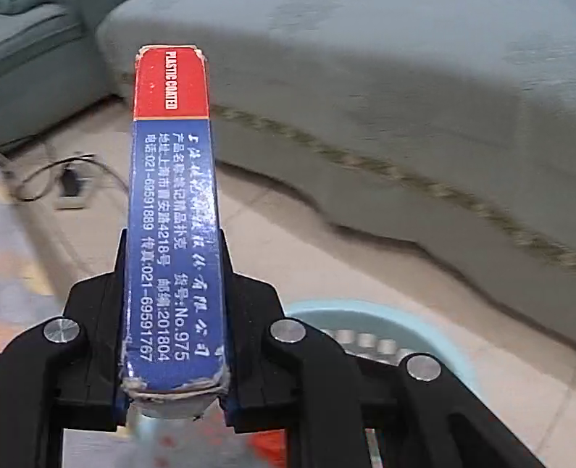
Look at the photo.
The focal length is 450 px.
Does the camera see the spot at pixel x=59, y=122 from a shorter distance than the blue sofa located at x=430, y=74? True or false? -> false
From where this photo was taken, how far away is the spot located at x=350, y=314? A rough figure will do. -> I'd estimate 0.39 m.
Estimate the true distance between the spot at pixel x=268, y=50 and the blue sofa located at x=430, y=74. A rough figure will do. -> Roughly 0.31 m in a straight line.
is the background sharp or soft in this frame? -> Soft and a bit blurry
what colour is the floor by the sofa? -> Light beige
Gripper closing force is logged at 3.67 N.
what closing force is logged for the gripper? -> The logged closing force is 3.67 N.
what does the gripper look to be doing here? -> It's holding a small card box upright above a round container.
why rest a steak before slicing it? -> Resting helps the meat keep more of its juices when it's cut.
